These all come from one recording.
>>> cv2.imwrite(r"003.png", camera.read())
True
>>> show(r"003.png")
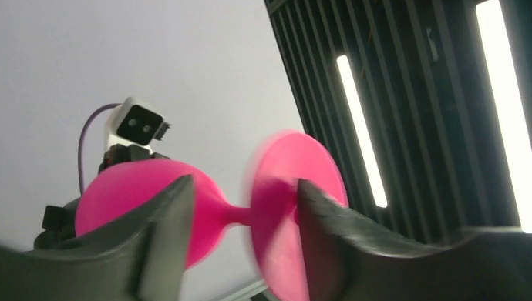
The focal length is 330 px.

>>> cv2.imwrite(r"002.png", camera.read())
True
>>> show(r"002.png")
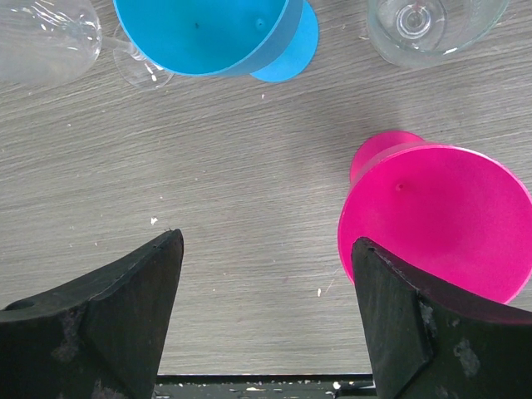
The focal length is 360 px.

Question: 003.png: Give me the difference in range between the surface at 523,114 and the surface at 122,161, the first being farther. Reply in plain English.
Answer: The surface at 523,114 is 1.163 m farther back.

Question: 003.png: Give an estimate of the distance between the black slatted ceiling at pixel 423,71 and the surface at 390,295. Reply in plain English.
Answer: About 2.035 m apart.

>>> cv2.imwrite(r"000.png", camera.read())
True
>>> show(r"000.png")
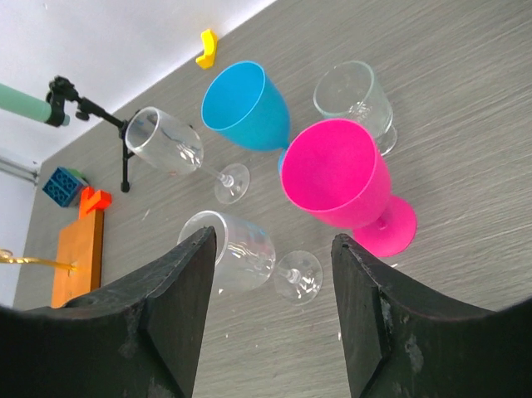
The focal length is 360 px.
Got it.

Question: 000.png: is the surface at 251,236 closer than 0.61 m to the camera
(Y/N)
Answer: Y

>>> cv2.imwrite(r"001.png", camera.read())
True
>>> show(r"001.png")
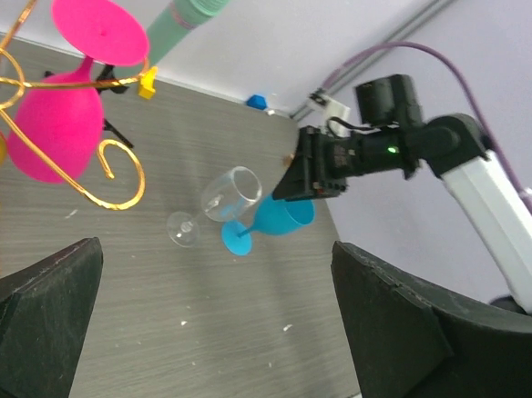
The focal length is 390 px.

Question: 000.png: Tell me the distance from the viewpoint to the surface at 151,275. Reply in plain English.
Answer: Depth: 0.097 m.

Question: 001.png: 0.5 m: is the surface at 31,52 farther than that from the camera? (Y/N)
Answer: Y

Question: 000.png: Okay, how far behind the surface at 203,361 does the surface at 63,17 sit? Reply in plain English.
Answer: About 0.208 m further away.

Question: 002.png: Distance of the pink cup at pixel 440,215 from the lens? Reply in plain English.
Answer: Depth: 0.162 m.

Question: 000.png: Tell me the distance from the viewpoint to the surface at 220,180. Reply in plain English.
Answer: Roughly 0.583 m from the viewpoint.

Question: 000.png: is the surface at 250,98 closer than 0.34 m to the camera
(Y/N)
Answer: N

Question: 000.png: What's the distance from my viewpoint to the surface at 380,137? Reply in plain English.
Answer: 0.418 m.

